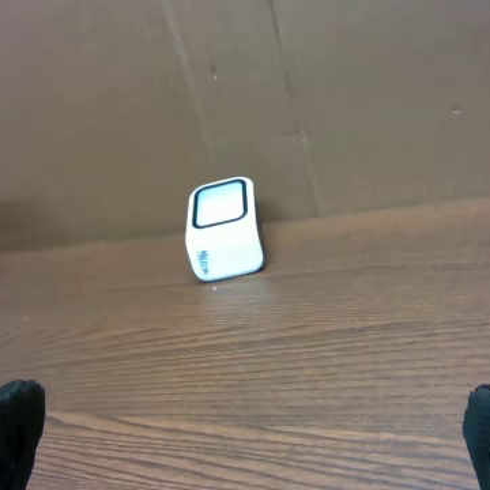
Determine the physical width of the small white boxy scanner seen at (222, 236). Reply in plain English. To fit around the small white boxy scanner seen at (222, 236), the fingers should spread 0.091 m.
